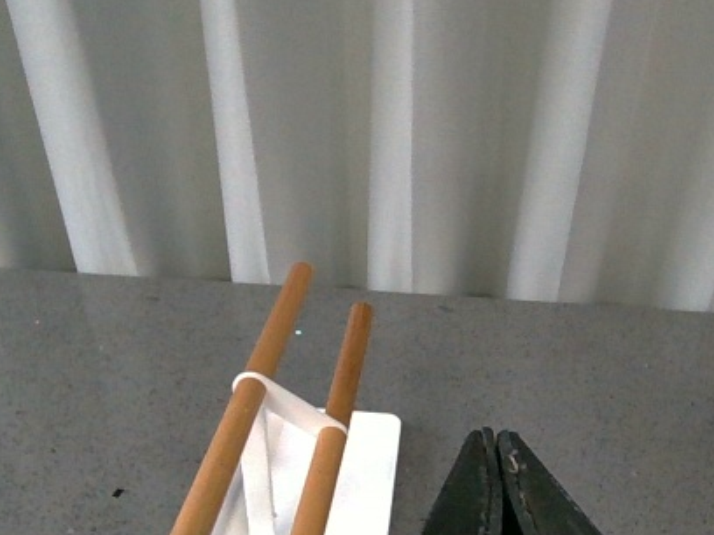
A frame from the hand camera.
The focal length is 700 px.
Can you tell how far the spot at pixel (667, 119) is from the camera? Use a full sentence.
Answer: The picture puts the spot at pixel (667, 119) at a depth of 60.7 cm.
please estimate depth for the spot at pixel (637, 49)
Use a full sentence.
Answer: The z-distance from the camera to the spot at pixel (637, 49) is 55.9 cm.
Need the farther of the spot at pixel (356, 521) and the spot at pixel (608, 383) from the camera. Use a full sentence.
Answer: Out of the spot at pixel (356, 521) and the spot at pixel (608, 383), the one further from the camera is the spot at pixel (608, 383).
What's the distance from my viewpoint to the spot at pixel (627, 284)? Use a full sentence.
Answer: Measured from the camera, the spot at pixel (627, 284) is 69.6 cm away.
